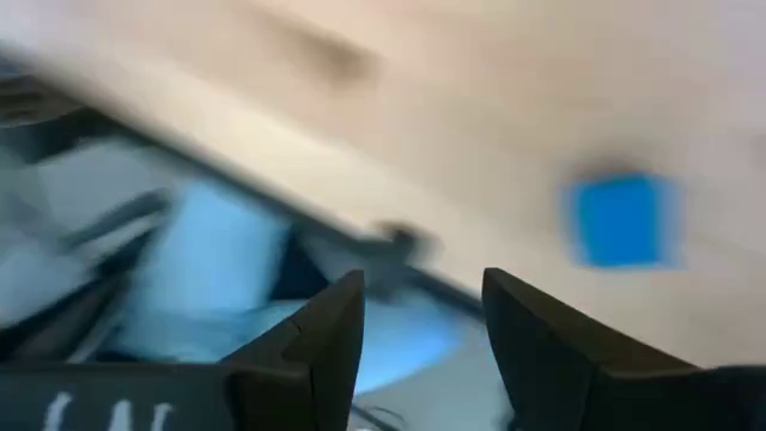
- fingertips to the blue block at (618, 220): 91 mm
